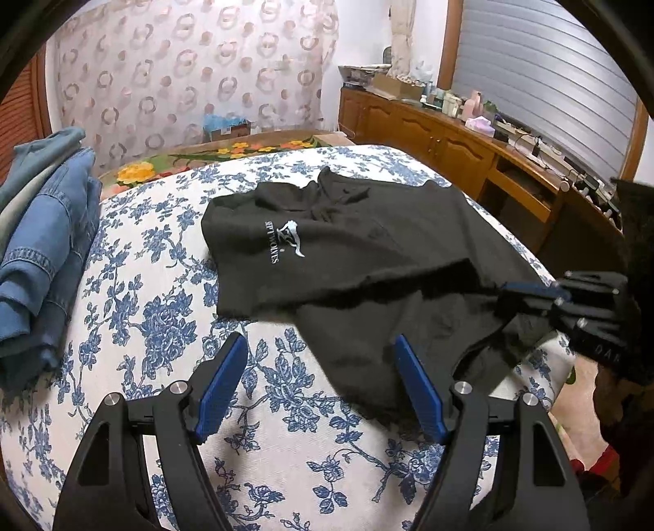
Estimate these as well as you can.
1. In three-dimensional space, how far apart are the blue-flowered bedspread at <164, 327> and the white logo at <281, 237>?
Approximately 11.1 cm.
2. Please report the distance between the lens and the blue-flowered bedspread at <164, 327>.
Approximately 15.4 cm.
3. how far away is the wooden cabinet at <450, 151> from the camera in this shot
Approximately 113.9 cm.
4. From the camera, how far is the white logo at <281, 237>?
Approximately 18.7 cm.
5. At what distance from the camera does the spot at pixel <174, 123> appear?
Approximately 139.2 cm.
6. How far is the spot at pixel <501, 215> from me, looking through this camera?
Approximately 125.9 cm.
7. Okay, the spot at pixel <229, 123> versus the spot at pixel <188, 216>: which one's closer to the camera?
The spot at pixel <188, 216>.
